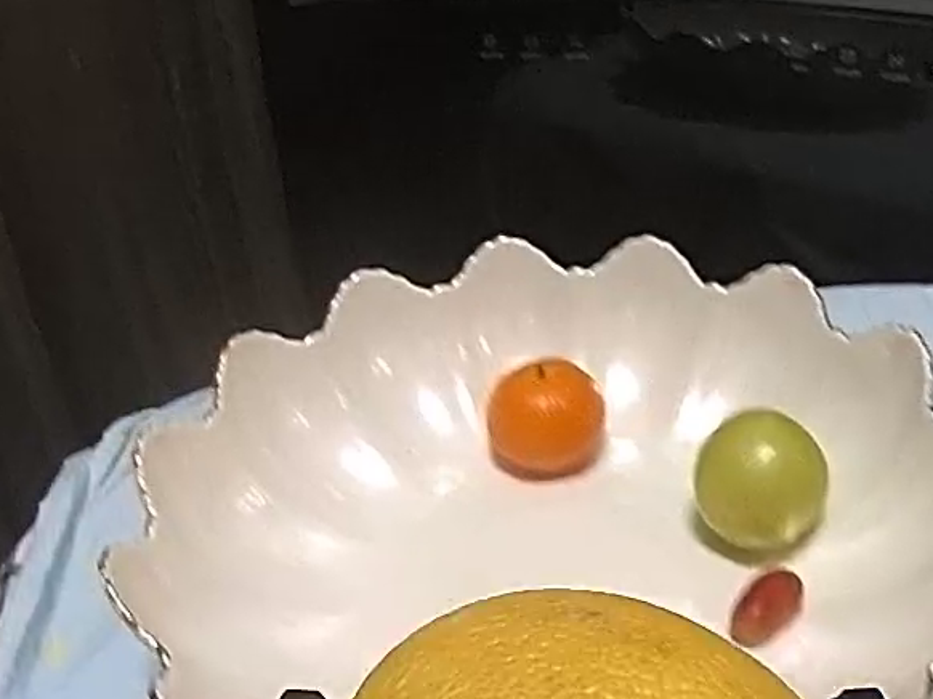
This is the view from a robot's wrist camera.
Does the green plum measure under 2 centimetres across?
no
What 3D move in camera directions (left/right, up/down, forward/back) takes the green plum at (763, 475) to the position of the red date at (771, 598)? Give it in centimeters. Roughly is fine. Count left and down and forward as positive.
[+0, +4, -1]
